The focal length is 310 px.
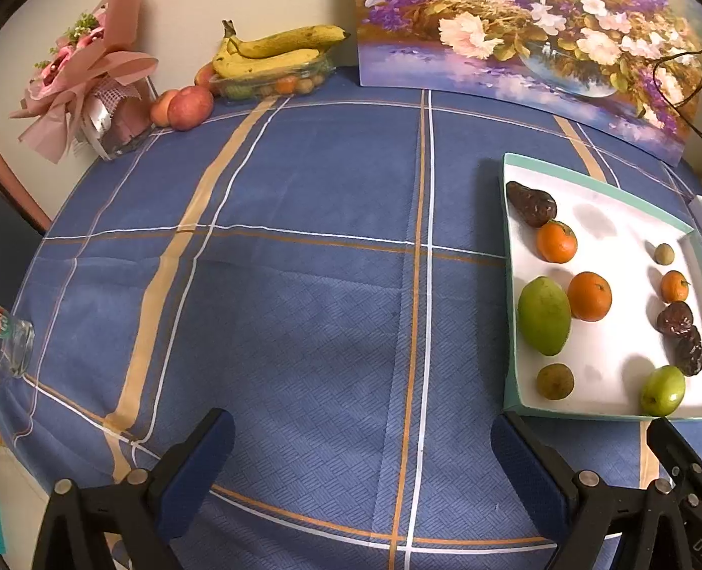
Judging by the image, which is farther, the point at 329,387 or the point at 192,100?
the point at 192,100

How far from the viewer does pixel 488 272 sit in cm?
22.2

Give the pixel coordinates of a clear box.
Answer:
[268,85]

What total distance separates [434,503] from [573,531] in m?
0.135

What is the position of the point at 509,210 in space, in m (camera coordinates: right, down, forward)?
(0.141, -0.070, 0.247)

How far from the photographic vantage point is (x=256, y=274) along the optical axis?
24.0cm

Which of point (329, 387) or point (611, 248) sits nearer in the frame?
point (329, 387)

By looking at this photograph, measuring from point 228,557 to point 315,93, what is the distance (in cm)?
52.7

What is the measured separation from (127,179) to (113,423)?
14.00 inches

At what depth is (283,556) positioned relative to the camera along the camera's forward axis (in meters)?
0.135

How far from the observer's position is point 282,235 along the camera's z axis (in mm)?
256

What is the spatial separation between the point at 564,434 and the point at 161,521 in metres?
0.225

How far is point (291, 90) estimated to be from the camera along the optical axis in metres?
0.391

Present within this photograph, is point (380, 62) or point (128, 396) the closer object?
point (128, 396)

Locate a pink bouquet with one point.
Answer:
(88, 77)

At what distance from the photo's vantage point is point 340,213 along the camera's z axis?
0.261 m

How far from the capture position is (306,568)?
13.0 centimetres

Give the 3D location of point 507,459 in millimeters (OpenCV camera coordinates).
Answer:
(52, 57, 81)

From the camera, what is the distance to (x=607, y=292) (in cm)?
16.9
